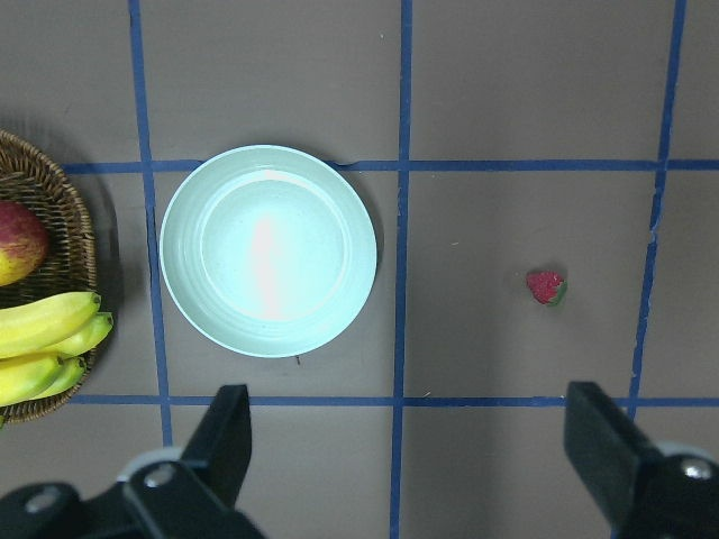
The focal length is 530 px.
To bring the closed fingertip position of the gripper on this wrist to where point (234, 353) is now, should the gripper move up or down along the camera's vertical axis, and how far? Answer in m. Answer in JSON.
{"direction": "down", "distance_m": 0.047}

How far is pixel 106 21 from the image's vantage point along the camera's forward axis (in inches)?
18.11

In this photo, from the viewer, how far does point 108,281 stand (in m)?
0.510

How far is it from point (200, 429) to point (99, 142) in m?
0.445

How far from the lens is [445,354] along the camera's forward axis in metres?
0.524

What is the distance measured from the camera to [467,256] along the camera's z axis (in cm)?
50.3

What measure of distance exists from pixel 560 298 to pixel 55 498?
46.4 centimetres

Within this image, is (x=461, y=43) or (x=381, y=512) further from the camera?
(x=381, y=512)

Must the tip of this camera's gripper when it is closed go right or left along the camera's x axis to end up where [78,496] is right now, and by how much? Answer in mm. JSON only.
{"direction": "left", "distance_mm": 66}

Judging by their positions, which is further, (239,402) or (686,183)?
(686,183)

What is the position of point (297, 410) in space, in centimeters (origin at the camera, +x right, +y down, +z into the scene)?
(-7.3, 14.6, 53.8)

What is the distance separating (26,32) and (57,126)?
0.083m

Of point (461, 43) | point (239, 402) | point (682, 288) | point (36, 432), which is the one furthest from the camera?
point (36, 432)

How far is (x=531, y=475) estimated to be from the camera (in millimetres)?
553

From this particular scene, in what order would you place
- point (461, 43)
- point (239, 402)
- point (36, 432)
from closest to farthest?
point (239, 402), point (461, 43), point (36, 432)

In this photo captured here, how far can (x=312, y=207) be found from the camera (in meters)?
0.486

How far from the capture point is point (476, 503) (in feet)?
1.836

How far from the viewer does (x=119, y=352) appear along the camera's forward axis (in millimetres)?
525

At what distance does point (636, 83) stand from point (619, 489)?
0.455 m

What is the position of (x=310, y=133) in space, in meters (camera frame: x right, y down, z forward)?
(-0.053, -0.123, 0.479)

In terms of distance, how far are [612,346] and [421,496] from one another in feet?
0.825

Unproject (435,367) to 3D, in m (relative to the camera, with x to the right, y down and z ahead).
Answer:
(0.067, 0.100, 0.527)

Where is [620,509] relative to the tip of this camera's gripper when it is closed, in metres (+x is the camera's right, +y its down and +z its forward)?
(0.042, 0.012, -0.049)

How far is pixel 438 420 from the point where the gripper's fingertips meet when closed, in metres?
0.403

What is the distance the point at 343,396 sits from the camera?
534 millimetres

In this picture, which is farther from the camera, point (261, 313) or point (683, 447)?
point (683, 447)

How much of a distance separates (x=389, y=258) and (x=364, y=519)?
0.939 ft
